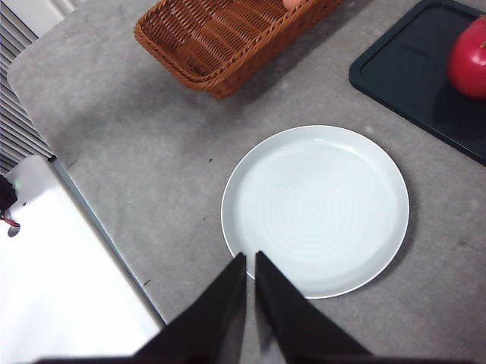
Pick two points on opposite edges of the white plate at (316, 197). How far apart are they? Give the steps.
Physical size ≈ 18.5 cm
Opposite edges: (230, 177), (401, 241)
Size in the image = √((401 - 230)² + (241 - 177)²) = 183 px
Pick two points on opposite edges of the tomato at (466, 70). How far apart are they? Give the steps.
Physical size ≈ 6.3 cm
Opposite edges: (466, 28), (466, 95)
Size in the image = 95 - 28 = 67 px
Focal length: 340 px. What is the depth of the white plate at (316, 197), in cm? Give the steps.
Depth = focal length × physical size / size in the image = 340 × 18.5 / 183 = 34.4 cm
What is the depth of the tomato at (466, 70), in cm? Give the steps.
Depth = focal length × physical size / size in the image = 340 × 6.3 / 67 = 32.0 cm
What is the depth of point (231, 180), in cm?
38.3
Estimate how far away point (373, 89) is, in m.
0.393
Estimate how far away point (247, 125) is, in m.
0.431
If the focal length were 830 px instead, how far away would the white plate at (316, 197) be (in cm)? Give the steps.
Depth = focal length × physical size / size in the image = 830 × 18.5 / 183 = 83.9 cm
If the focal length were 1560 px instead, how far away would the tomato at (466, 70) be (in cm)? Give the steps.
Depth = focal length × physical size / size in the image = 1560 × 6.3 / 67 = 146.7 cm
